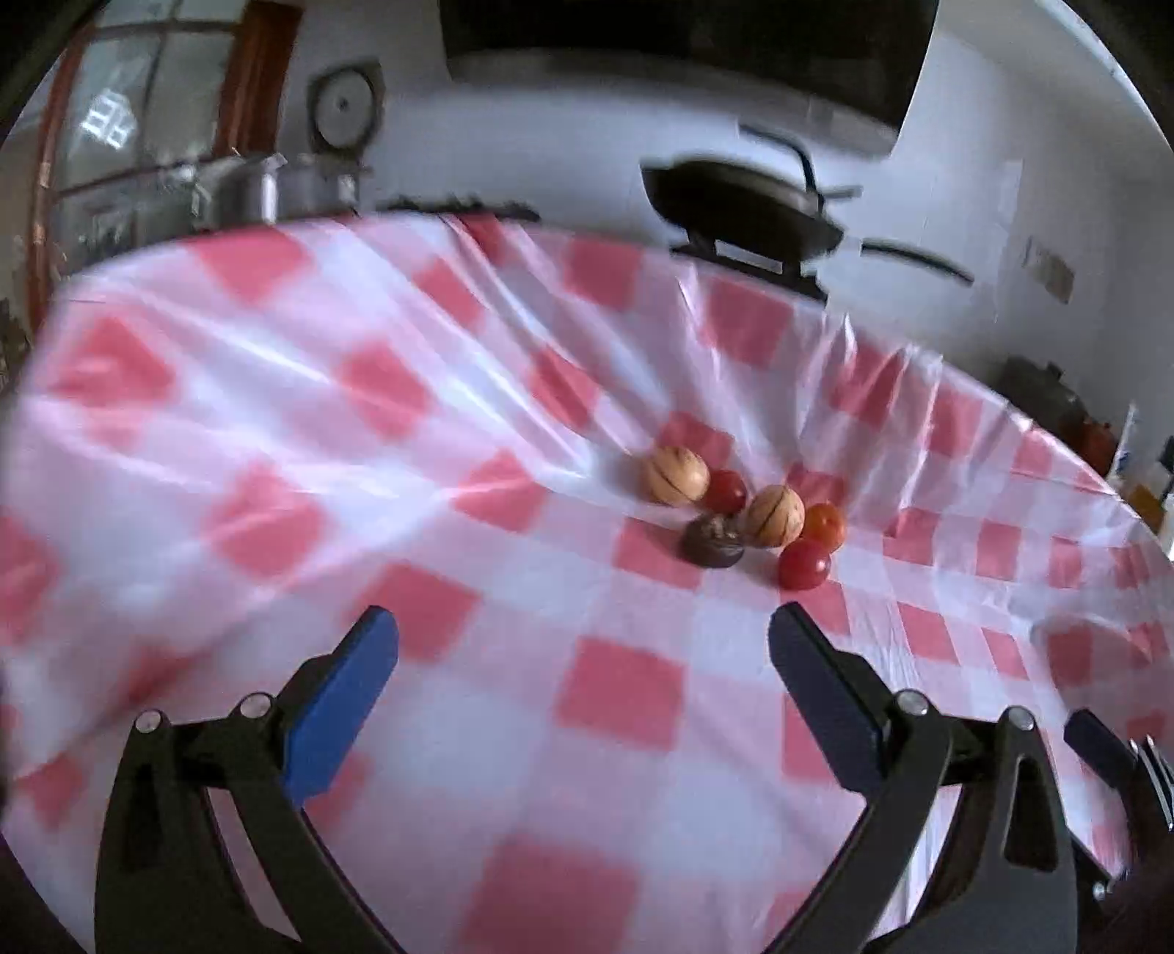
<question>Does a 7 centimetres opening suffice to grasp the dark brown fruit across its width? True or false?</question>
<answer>True</answer>
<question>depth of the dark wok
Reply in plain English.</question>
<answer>The camera depth at the dark wok is 45.0 centimetres.</answer>
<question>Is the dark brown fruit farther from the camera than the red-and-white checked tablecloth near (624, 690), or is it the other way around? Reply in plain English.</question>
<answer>Of the dark brown fruit and the red-and-white checked tablecloth, the one sitting further away is the dark brown fruit.</answer>
